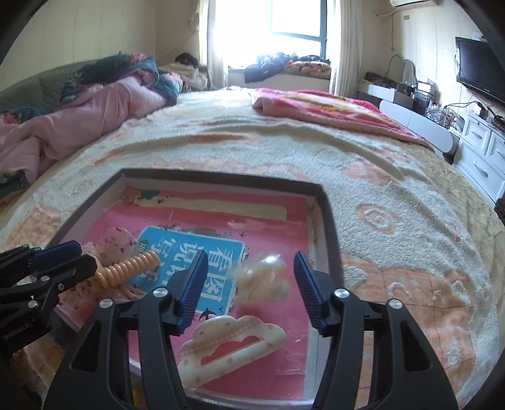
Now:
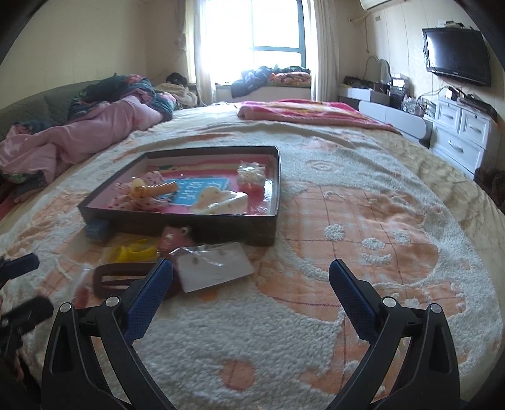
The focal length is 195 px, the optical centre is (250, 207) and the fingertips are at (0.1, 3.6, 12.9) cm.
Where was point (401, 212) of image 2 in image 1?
[458, 307]
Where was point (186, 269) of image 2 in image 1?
out of view
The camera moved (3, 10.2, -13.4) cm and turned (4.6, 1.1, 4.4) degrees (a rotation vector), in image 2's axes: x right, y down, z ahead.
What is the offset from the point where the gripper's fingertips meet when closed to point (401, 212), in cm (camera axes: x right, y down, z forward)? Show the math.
In image 1: (458, 307)
Lens distortion: too large to triangulate
Estimated depth ≈ 22.7 cm
Right of the camera ≈ 22.7 cm
Down from the camera ≈ 0.8 cm
Offset = (right, down, depth) - fingertips = (22.7, 0.8, 22.7) - (0.1, 3.6, 12.9) = (22.6, -2.8, 9.8) cm
Between the fingers? no
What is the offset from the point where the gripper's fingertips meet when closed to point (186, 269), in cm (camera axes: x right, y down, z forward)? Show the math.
In image 1: out of view, so can't triangulate
Estimated depth ≈ 15.3 cm
Right of the camera ≈ -5.4 cm
Down from the camera ≈ 5.3 cm
Offset = (right, down, depth) - fingertips = (-5.4, 5.3, 15.3) - (0.1, 3.6, 12.9) = (-5.5, 1.7, 2.4) cm
Between the fingers? no
